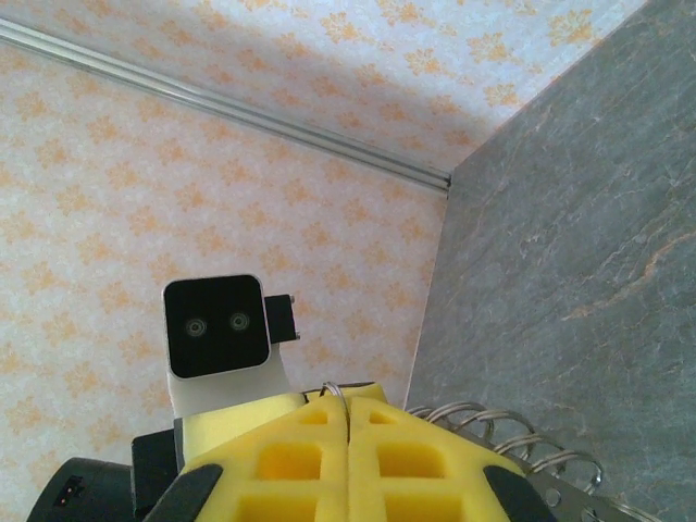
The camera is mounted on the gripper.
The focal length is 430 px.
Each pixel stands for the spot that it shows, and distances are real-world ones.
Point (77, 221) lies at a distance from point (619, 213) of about 80.5 centimeters.
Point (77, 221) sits 73.9 centimeters from the camera.
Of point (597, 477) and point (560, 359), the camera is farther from point (560, 359).
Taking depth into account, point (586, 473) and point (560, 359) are 9.7 centimeters apart.
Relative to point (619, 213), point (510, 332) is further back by 11.0 centimeters.
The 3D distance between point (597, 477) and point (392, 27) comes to 53.1 centimeters.
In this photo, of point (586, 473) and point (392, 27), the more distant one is point (392, 27).
